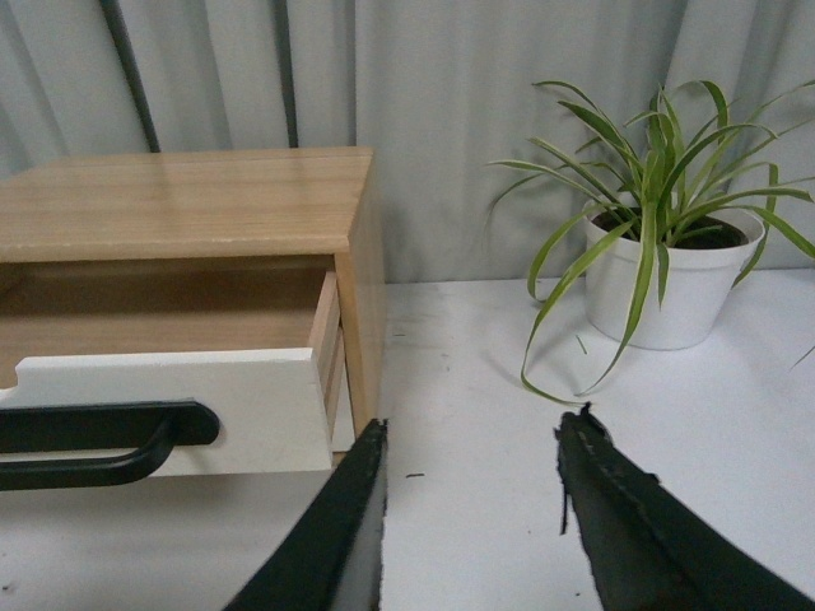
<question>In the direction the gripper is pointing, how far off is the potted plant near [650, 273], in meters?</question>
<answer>About 0.346 m</answer>
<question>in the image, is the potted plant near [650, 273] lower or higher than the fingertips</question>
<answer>Higher</answer>
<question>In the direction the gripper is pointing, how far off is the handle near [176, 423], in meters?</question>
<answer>About 0.111 m</answer>
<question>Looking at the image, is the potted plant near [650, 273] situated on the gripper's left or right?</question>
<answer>Right</answer>
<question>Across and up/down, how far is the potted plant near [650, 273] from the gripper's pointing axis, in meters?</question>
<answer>Right: 0.214 m, then down: 0.133 m</answer>
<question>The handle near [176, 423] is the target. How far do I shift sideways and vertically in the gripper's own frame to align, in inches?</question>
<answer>Left: 4.8 in, then down: 4.0 in</answer>
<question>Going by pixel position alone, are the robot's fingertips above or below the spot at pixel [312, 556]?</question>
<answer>Above</answer>
